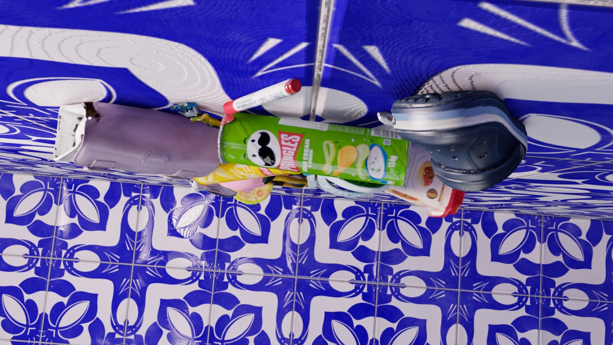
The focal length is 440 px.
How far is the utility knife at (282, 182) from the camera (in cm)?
88.6
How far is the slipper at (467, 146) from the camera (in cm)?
47.8
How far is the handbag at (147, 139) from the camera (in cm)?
64.1
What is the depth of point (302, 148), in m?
0.522
